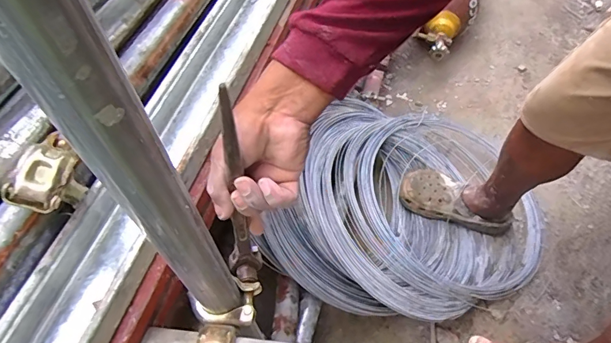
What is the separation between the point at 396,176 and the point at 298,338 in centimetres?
51.2

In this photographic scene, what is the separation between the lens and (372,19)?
36.4 cm

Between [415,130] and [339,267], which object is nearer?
[339,267]

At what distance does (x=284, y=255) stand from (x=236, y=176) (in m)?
0.435

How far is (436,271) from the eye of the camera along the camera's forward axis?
3.124ft

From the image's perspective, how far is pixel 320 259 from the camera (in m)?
0.816

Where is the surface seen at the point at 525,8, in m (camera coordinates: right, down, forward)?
(0.884, -0.653, 1.657)

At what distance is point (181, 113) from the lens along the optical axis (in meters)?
0.584

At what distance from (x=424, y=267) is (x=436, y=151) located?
0.344 metres

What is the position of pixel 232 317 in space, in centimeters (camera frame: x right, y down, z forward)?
(-8.6, 17.2, 48.5)

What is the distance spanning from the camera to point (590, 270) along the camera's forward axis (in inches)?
39.74

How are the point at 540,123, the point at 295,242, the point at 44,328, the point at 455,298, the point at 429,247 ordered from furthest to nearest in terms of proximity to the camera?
the point at 429,247
the point at 455,298
the point at 295,242
the point at 540,123
the point at 44,328

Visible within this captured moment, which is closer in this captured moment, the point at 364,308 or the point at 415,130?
the point at 364,308

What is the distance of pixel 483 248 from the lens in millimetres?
1036

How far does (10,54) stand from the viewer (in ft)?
0.575

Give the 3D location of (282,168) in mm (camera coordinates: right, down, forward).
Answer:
(-23, -3, 412)

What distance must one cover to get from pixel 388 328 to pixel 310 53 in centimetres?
75.2

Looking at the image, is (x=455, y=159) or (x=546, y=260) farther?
(x=455, y=159)

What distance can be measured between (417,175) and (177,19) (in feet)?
2.333

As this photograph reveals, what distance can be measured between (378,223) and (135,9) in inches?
26.25

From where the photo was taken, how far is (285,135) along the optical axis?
0.386m

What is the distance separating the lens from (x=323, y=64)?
0.371m

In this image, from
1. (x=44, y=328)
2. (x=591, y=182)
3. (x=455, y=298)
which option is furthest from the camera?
(x=591, y=182)
